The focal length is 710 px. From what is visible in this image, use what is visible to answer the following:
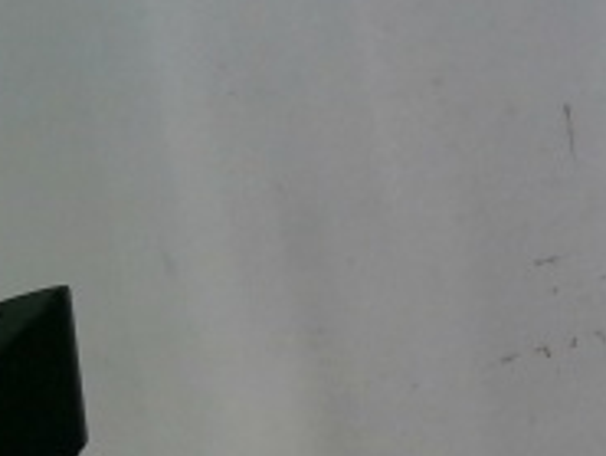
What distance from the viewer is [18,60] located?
20.6 cm

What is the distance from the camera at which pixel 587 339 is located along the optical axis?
0.695 ft

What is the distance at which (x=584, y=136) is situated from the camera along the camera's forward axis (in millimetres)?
210

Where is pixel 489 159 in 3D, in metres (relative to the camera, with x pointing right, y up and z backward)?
(0.055, 0.020, -0.210)

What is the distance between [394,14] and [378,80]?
0.063 ft

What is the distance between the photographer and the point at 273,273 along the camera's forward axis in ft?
0.687

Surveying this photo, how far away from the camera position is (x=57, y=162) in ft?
0.681

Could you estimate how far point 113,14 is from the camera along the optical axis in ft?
0.677

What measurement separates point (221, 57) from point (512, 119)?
8.6 centimetres

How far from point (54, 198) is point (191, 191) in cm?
3.9

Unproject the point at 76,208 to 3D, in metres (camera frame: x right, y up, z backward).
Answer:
(-0.065, 0.005, -0.208)

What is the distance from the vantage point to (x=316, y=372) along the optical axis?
0.691 ft

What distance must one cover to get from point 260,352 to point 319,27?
0.313ft

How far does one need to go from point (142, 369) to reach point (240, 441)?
36 mm

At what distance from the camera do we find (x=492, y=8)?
208 mm

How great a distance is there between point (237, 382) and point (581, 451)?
0.355ft

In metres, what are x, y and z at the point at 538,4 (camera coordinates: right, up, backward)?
(0.069, 0.064, -0.208)

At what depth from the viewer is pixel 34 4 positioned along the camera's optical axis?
0.676ft
